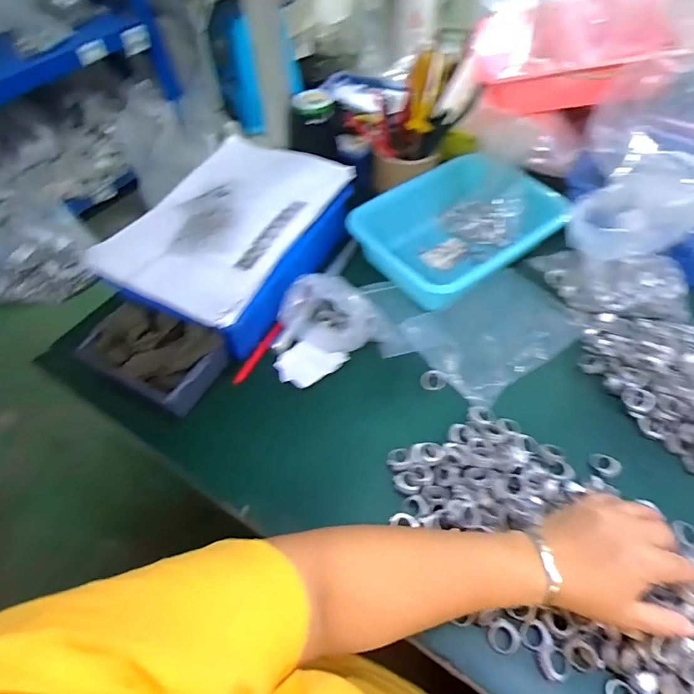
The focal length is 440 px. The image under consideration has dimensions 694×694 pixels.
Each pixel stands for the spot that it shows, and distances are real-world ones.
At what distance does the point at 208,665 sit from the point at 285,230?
458 millimetres

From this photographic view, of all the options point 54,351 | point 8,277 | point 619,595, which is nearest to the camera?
point 619,595

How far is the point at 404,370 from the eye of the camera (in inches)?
21.22

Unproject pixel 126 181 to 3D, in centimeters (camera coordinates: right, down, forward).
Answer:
(-108.2, -81.4, 217.0)

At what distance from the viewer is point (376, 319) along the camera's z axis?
0.57 meters

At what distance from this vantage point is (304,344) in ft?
1.86

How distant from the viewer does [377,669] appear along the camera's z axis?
1.334ft

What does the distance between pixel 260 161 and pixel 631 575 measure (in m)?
0.61

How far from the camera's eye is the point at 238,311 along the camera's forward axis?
19.69 inches

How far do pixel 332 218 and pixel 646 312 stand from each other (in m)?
0.42

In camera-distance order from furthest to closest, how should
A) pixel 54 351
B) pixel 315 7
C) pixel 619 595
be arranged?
pixel 315 7, pixel 54 351, pixel 619 595

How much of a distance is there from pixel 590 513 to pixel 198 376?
1.343 feet

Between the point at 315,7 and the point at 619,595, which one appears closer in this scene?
the point at 619,595

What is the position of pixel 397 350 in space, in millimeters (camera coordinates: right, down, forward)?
(64, 4, 560)

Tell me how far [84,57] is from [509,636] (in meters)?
2.09

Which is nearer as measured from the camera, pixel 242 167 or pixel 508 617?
pixel 508 617

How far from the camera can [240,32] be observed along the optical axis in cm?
182.7

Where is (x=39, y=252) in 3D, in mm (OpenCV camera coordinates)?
(-1367, -421, 1960)

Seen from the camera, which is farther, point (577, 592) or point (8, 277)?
point (8, 277)

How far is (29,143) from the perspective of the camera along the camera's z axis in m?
1.85

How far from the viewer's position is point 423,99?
0.64 meters

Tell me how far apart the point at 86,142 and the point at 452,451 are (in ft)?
6.86

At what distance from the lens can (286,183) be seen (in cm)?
60.7
